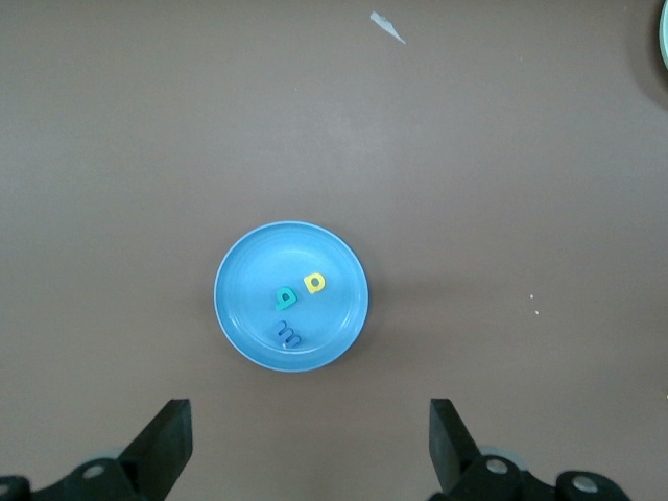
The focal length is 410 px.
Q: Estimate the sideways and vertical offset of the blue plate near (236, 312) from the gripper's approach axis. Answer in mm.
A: left by 123 millimetres, down by 45 millimetres
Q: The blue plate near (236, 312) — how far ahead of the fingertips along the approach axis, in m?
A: 0.364 metres
